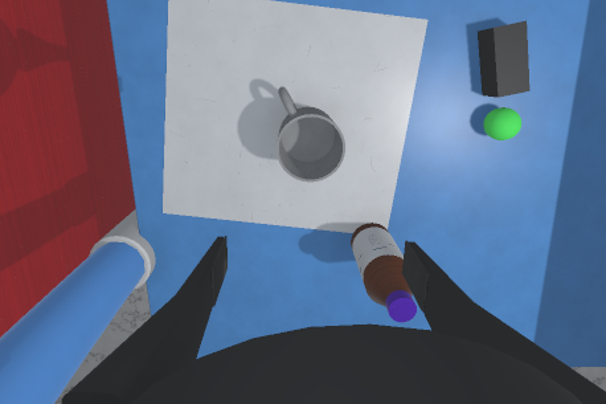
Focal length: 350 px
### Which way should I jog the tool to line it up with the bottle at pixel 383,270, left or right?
right

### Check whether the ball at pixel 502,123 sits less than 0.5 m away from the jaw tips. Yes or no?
yes

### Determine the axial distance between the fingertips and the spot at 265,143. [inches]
around 13.6 in

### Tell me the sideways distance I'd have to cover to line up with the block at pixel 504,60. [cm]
24.5 cm to the right

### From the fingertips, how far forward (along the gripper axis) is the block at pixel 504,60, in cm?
around 31.3 cm

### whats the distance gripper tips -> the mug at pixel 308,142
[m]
around 0.344 m

